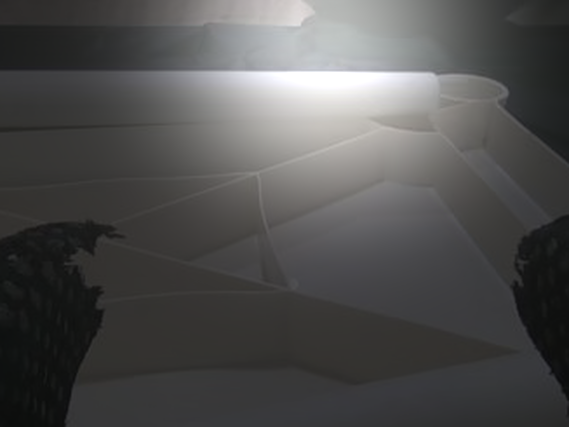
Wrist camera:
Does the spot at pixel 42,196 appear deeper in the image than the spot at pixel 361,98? Nope
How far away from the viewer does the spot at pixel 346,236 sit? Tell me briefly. 36 centimeters from the camera.
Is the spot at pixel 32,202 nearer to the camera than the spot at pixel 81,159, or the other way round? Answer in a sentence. The spot at pixel 32,202 is in front.
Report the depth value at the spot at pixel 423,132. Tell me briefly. 40 centimeters from the camera.
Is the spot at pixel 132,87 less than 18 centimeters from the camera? Nope
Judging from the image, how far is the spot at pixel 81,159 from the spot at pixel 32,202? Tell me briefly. Close to 6 centimeters.
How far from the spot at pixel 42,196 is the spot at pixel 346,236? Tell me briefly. Looks like 15 centimeters.
